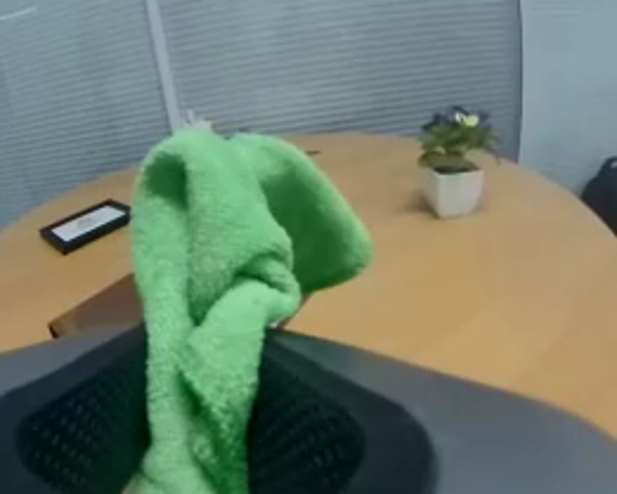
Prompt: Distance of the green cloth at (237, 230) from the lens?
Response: I'd say 9.6 cm.

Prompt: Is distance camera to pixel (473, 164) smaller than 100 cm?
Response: yes

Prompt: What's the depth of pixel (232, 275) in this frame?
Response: It's roughly 9.7 cm from the lens.

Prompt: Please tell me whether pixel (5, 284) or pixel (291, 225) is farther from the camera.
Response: Pixel (5, 284) is deeper.

